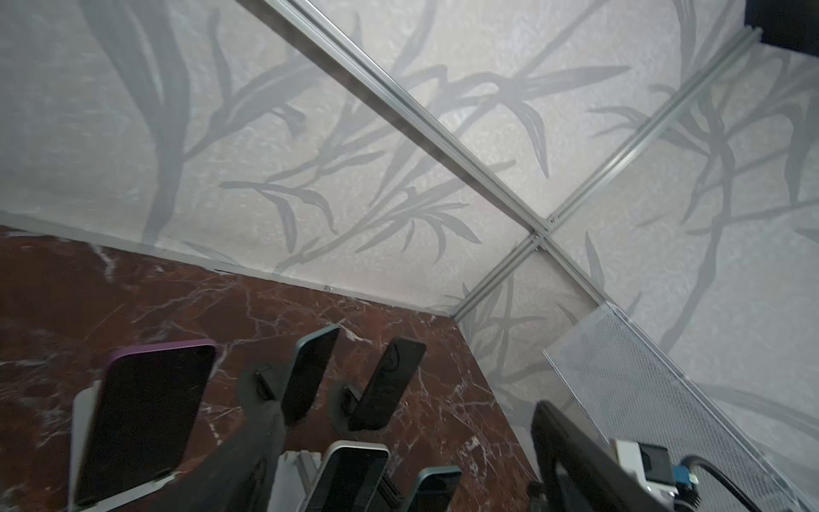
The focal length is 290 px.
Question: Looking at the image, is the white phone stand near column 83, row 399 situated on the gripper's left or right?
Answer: left

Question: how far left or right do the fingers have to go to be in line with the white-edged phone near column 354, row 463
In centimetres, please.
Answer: left by 5.1 cm

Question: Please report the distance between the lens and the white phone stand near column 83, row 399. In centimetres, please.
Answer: approximately 28.4 cm

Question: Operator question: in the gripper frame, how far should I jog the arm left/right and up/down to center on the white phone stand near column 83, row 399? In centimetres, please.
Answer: left by 31.8 cm / down by 15.8 cm

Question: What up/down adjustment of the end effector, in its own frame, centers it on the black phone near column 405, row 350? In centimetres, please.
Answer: down by 21.6 cm

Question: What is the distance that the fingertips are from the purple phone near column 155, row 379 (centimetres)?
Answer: approximately 24.5 cm

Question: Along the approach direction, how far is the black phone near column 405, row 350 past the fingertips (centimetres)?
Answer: approximately 25.5 cm

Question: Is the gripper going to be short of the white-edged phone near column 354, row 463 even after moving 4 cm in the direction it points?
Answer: yes

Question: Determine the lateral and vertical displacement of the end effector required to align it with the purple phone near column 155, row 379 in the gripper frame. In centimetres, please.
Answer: left by 20.0 cm / down by 9.8 cm

